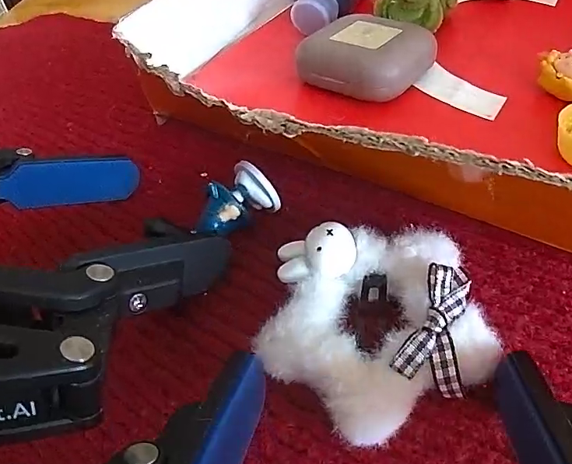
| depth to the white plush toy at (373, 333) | 11.9 centimetres. |
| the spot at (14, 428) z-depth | 7.9 centimetres. |
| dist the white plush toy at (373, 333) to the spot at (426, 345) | 1.5 centimetres. |
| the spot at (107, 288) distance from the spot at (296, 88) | 12.2 centimetres. |
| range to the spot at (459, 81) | 18.1 centimetres. |
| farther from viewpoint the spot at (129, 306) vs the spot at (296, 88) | The spot at (296, 88). |
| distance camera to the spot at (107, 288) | 10.7 centimetres. |
